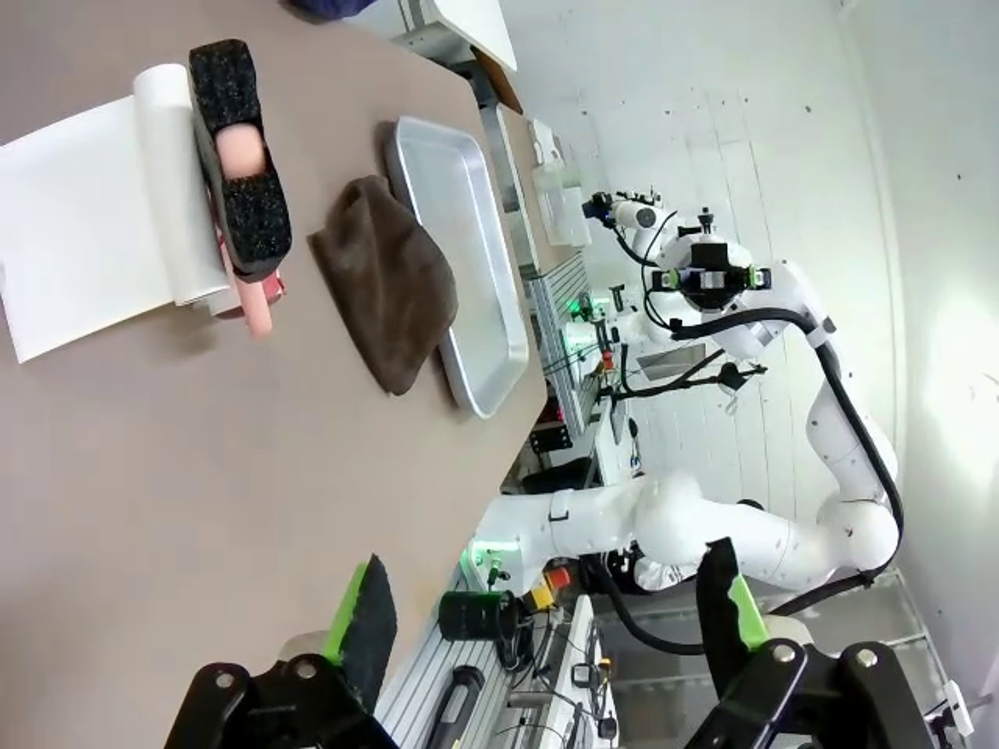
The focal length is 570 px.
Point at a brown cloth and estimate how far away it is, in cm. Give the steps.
Location: (391, 280)
Edges: (345, 190), (428, 357)
Apparent span = √((428 - 345)² + (357 - 190)²) = 186 px
Real span ≈ 17.5 cm
Depth = focal length · real span / apparent span = 570 · 17.5 / 186 = 53.6 cm
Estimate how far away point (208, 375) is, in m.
0.312
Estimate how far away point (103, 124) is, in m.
0.192
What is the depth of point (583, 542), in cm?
89.7
